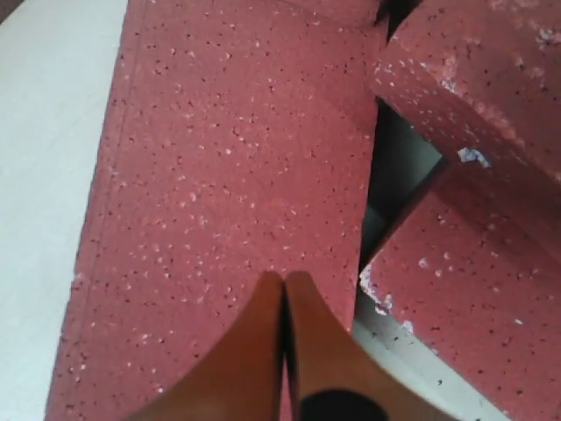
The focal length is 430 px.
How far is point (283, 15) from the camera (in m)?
0.196
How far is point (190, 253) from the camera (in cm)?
18.2
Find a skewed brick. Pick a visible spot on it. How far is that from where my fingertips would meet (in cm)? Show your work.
Where the fingertips would meet: at (285, 305), depth ≈ 12.0 cm
Skewed brick: at (228, 175), depth ≈ 18.7 cm
Forward = object depth − fingertip depth = 18.7 − 12.0 = 6.7 cm
Right of the fingertips ≈ -2.4 cm
Down from the fingertips ≈ -3.8 cm
Total distance = √(forward² + right² + down²) = √(6.7² + (-2.4)² + (-3.8)²) = 8.1 cm
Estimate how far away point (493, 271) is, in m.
0.169
